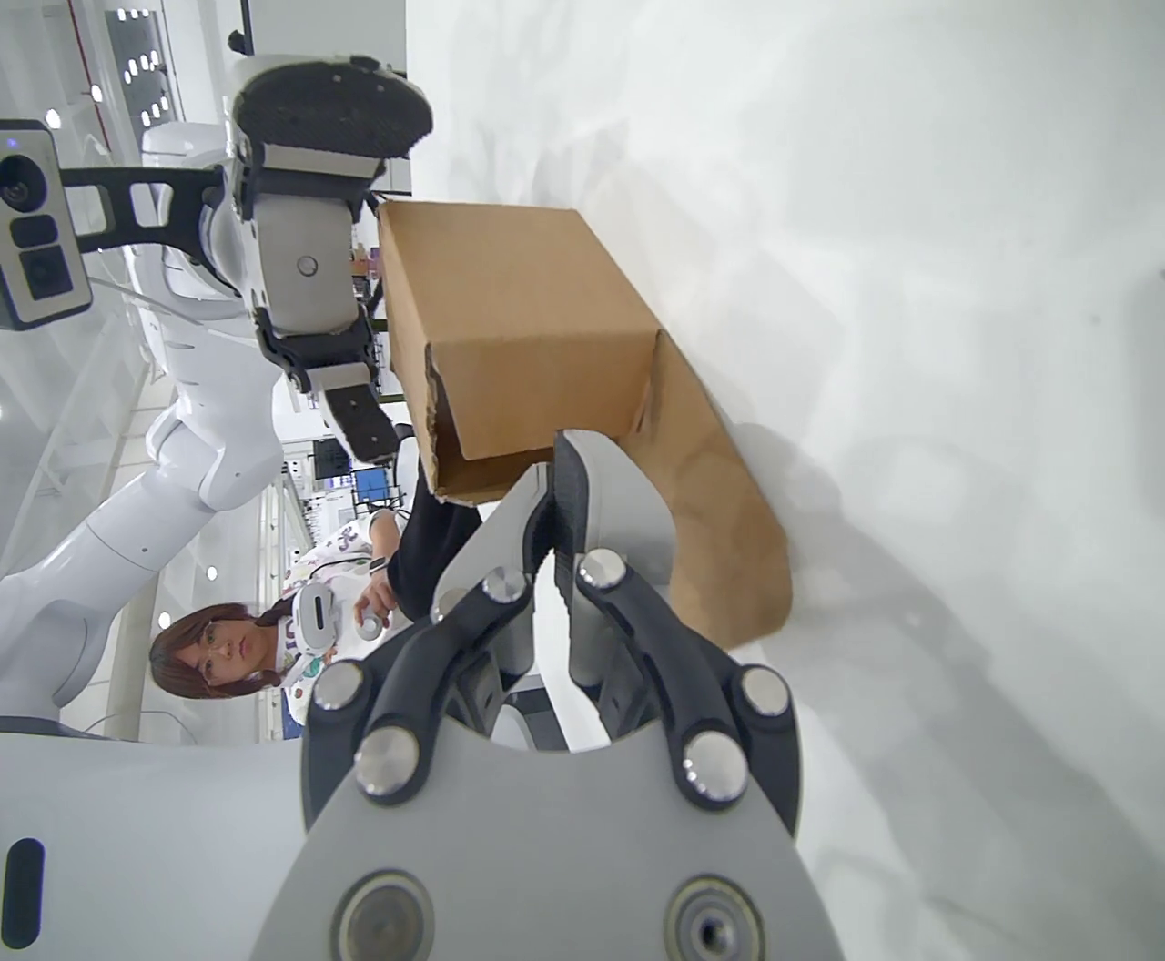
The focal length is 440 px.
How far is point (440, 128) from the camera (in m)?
0.350
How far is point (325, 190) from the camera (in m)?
0.166
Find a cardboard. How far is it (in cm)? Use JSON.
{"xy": [520, 335], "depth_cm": 13.1}
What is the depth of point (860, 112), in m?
0.081
